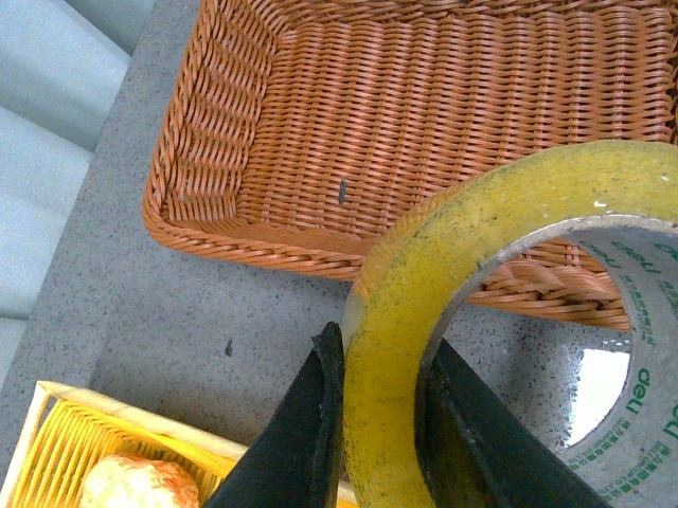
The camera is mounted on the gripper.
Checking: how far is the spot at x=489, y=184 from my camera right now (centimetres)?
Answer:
8.0 cm
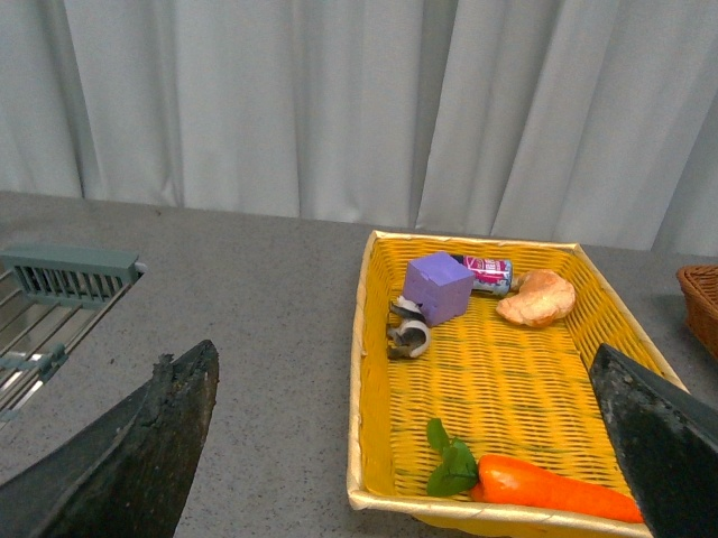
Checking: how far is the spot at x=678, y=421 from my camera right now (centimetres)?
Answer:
7.5 cm
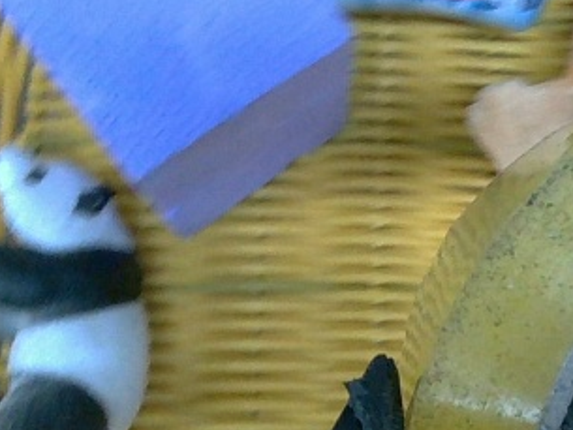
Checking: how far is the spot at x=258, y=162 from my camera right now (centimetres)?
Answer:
20.9 cm
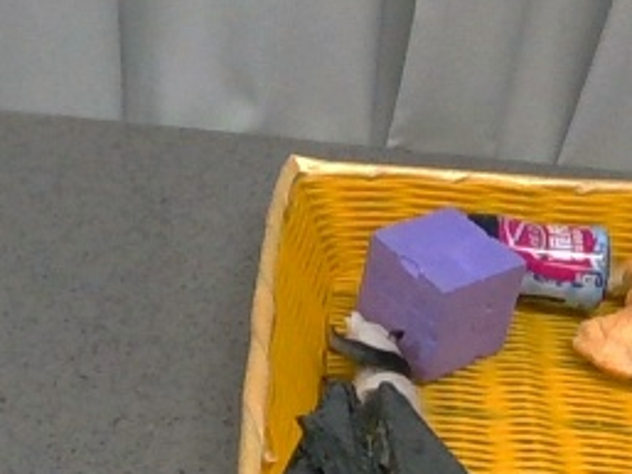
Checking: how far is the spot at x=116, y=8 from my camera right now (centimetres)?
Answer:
68.5 cm
